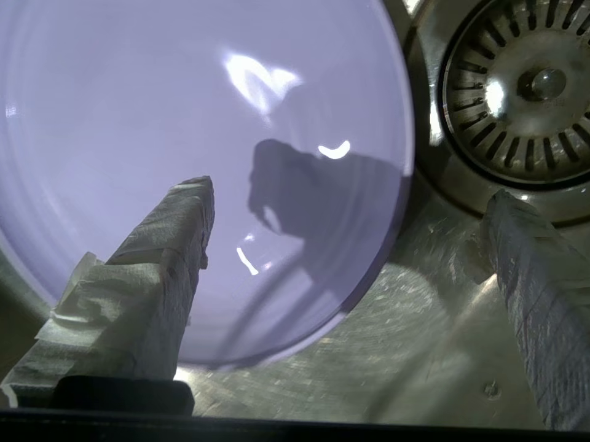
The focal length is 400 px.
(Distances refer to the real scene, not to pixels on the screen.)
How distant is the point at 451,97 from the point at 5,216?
8.14 inches

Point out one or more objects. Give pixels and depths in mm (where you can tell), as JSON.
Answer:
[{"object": "drain strainer", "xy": [550, 85], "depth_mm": 149}, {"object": "lavender plate", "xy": [176, 159]}]

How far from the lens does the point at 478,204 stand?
6.74 inches

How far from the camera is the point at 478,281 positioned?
0.19 metres

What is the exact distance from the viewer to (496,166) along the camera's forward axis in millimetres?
161

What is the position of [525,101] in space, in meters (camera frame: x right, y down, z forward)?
(0.092, -0.048, 0.153)

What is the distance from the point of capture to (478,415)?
0.660 ft

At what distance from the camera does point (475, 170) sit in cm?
16.5

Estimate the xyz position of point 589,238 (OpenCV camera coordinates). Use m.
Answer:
(0.123, 0.007, 0.159)

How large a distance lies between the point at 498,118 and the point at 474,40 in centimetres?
3.2

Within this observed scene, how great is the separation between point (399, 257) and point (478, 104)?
0.08 metres

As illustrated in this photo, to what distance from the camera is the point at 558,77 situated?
14.8 centimetres

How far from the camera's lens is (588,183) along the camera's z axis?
153 mm

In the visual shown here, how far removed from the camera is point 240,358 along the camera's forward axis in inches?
6.94
